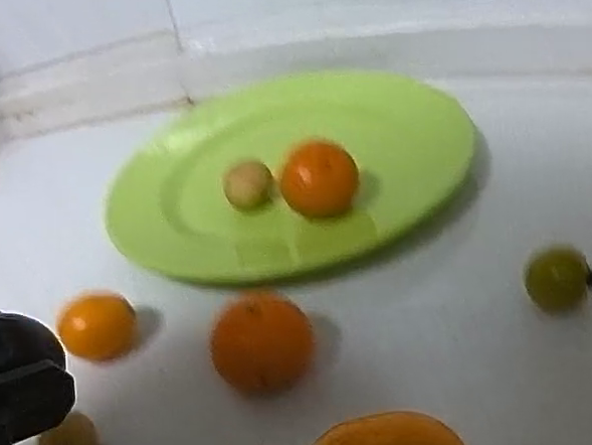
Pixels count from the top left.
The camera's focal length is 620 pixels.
On the image's horizontal axis, does the big orange @ (318, 180) fall left or right of the green plate @ (407, 135)? Return JSON. Answer: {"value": "left"}
Robot gripper fingers open to 2 cm: is the big orange @ (318, 180) too wide to fit between them? Return JSON. Answer: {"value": true}
